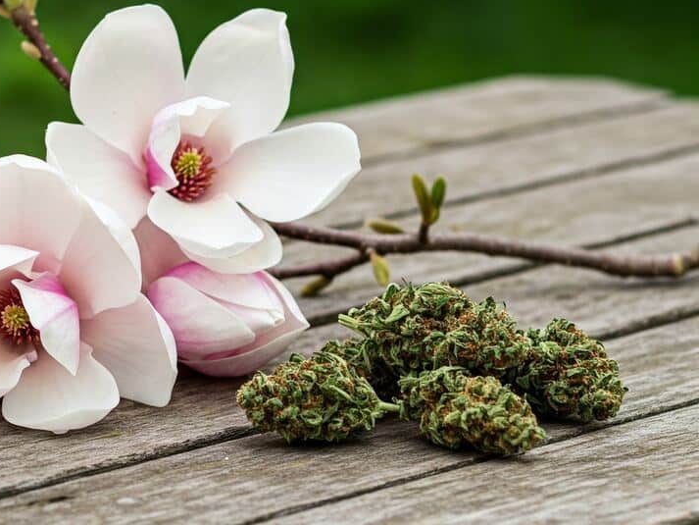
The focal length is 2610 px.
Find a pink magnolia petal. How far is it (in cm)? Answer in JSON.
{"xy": [126, 77], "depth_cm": 97.7}
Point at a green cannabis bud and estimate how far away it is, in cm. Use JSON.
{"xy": [438, 332], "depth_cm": 92.2}
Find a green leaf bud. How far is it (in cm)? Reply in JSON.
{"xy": [311, 400], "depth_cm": 90.3}
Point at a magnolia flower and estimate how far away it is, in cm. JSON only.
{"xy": [6, 311], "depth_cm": 94.7}
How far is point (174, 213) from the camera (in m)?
0.96
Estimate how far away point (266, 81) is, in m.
0.99
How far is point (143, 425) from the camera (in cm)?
94.2
